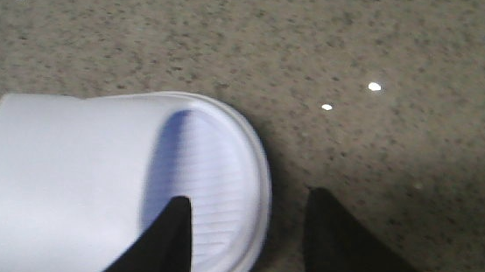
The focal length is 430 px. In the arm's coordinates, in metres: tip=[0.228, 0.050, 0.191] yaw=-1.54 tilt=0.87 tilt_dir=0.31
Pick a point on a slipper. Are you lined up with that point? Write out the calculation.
Slipper: pixel (72, 177)
Going straight down, the gripper lands at: (309, 259)
Error right in the image ~ -0.088 m
Error up in the image ~ 0.033 m
Image right, in the arm's axes = (cos(yaw), sin(yaw)) = (cos(-1.54), sin(-1.54)) = (0.031, -1.000)
Image up, in the arm's axes = (-sin(yaw), cos(yaw)) = (1.000, 0.031)
Move = error right * image right + error up * image up = -0.088 * (0.031, -1.000) + 0.033 * (1.000, 0.031) = (0.030, 0.089) m
Target = tip + move = (0.228, 0.050) + (0.030, 0.089) = (0.258, 0.139) m
Distance to move = sqrt(0.030**2 + 0.089**2) = 0.094 m
Lined up (within 0.02 m)? 0.094 >= 0.02, so no
